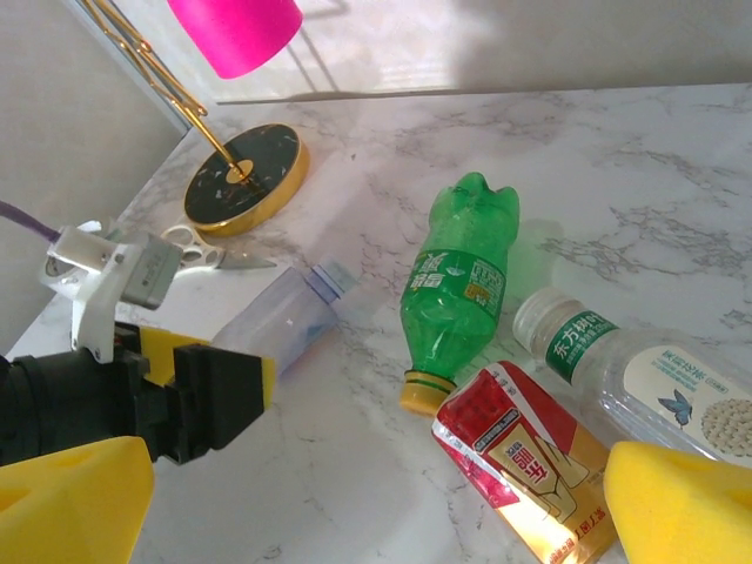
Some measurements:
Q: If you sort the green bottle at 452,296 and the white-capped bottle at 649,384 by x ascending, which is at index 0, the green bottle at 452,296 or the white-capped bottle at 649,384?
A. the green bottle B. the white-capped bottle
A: A
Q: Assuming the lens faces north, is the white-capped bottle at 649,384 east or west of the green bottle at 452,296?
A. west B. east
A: B
